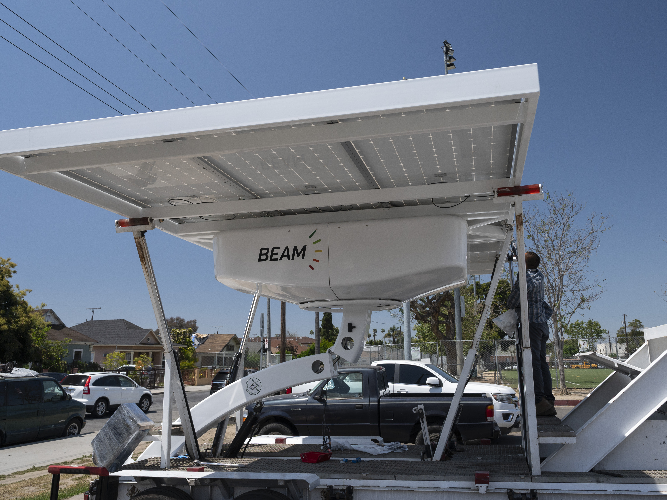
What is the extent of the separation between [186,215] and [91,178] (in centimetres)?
94

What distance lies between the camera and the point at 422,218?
457cm

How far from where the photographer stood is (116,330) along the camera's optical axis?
51862 mm

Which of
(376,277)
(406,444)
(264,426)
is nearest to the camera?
(376,277)

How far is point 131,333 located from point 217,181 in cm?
5124

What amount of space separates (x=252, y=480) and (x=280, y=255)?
197 cm

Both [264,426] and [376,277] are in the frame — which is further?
[264,426]

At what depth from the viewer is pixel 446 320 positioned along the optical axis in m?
30.4

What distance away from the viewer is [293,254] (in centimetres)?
487

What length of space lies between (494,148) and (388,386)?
7410 millimetres

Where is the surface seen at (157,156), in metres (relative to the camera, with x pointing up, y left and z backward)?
(0.65, 1.23, -3.56)

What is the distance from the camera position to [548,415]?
479 centimetres

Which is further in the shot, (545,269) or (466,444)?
(545,269)

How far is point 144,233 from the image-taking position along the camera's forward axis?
5.02 m

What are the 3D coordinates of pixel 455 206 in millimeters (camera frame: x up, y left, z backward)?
(390, -1093, -4683)

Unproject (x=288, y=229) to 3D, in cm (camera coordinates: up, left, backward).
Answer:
(20, 43, -496)

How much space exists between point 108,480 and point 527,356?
355 cm

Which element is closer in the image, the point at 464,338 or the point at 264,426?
the point at 264,426

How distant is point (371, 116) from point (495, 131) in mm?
912

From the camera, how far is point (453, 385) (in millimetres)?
11194

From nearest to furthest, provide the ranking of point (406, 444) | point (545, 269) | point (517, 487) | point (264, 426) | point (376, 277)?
point (517, 487) → point (376, 277) → point (406, 444) → point (264, 426) → point (545, 269)

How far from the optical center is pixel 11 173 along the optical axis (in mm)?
3699

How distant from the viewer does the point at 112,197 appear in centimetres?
482
